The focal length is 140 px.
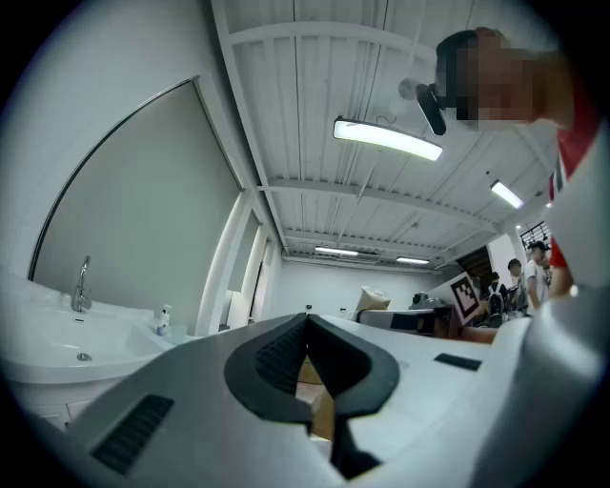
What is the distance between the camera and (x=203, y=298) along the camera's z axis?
139.3 cm

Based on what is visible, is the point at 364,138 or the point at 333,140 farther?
the point at 333,140

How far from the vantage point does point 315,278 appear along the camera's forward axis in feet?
15.24

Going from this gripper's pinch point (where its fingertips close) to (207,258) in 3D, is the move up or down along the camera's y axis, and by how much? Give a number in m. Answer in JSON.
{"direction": "down", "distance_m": 0.117}

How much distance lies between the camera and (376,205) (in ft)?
7.92

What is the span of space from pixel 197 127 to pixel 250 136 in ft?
1.88

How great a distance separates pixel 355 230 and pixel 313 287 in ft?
7.61

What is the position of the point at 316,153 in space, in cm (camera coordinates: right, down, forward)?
(15.0, -117.3, 169.3)

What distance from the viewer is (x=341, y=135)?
1157 mm

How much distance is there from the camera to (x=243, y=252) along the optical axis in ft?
7.76

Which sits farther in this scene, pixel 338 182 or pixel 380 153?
pixel 338 182

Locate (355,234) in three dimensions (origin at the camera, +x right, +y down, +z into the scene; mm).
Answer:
(1273, -228, 3570)

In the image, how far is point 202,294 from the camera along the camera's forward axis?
1384mm

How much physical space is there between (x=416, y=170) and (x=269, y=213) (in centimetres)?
265.2

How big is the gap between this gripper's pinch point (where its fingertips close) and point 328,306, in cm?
472.1

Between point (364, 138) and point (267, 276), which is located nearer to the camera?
point (364, 138)

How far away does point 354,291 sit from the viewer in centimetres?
451.4

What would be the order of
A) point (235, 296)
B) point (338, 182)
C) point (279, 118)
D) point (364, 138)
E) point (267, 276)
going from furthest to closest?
point (267, 276) > point (235, 296) > point (338, 182) > point (279, 118) > point (364, 138)

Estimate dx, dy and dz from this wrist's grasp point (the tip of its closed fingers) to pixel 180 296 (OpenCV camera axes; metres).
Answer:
(-1.179, 0.447, 0.946)

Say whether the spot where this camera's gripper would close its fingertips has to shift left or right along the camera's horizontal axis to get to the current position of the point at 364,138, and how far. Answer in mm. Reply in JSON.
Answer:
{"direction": "right", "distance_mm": 561}

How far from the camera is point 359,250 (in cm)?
417.7

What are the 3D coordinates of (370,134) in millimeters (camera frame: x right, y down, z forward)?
(611, -1028, 1097)

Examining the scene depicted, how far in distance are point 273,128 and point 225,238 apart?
146.1cm

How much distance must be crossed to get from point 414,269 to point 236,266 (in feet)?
18.36

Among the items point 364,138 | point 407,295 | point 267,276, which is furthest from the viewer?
point 407,295

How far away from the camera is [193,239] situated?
1.19 meters

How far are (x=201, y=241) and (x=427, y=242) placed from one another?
16.207 ft
